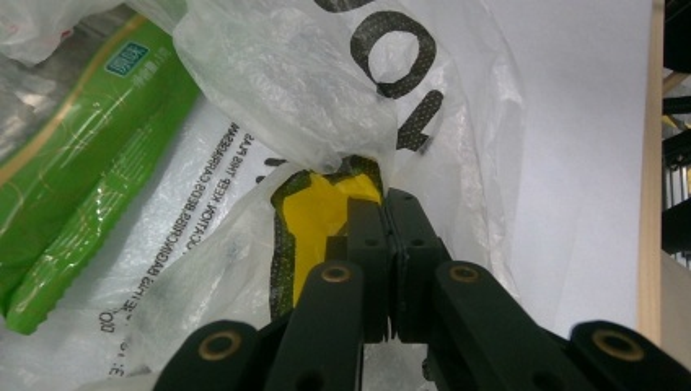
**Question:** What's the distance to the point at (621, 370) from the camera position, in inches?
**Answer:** Its depth is about 2.0 inches.

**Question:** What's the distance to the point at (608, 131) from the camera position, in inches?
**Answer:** Its depth is about 6.7 inches.

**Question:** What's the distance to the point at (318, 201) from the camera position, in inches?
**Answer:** Its depth is about 3.8 inches.

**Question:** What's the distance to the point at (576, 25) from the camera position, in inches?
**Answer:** Its depth is about 7.5 inches.

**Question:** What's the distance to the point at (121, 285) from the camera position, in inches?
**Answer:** Its depth is about 4.1 inches.

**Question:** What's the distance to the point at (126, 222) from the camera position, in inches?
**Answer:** Its depth is about 4.4 inches.

